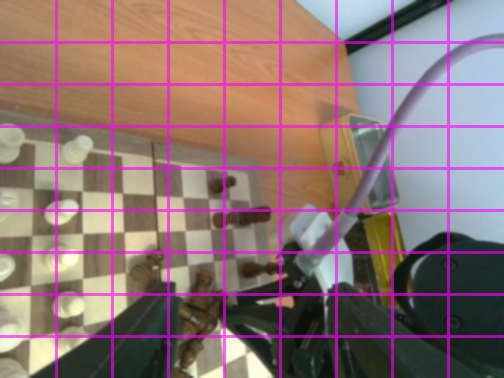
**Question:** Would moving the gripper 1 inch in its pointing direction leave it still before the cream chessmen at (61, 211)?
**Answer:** Yes

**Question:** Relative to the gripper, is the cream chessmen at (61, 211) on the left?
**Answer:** Yes

